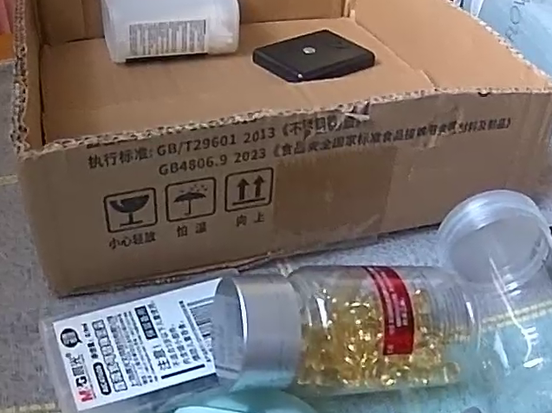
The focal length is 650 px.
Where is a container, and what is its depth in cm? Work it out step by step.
Location: (316, 332)
Edge pixels: (343, 267), (345, 392)
Span in the image = √((345 − 343)² + (392 − 267)²) = 125 px
Actual span ≈ 4.3 cm
Distance = focal length × actual span / span in the image = 650 × 4.3 / 125 = 22.4 cm
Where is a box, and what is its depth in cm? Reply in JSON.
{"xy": [186, 164], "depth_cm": 24.1}
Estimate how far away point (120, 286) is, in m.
0.277
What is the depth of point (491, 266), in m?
0.254
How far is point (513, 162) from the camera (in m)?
0.281
